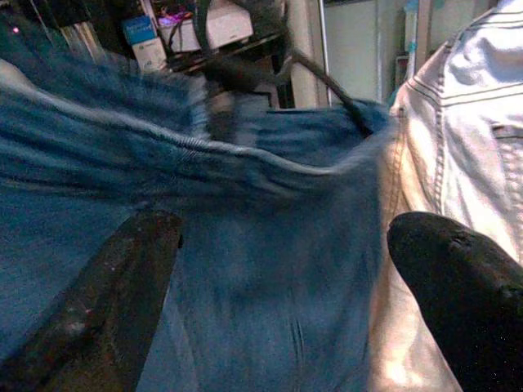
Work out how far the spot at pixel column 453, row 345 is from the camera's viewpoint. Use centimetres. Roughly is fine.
~7 cm.
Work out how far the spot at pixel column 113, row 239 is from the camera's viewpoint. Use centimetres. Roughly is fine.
~7 cm.
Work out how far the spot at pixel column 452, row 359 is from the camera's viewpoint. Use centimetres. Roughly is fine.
~8 cm.
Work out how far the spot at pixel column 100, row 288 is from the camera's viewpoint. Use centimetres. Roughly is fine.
~6 cm.
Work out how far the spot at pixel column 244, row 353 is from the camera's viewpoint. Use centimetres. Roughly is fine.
~20 cm.
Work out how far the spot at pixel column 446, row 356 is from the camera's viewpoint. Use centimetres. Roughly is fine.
~8 cm.
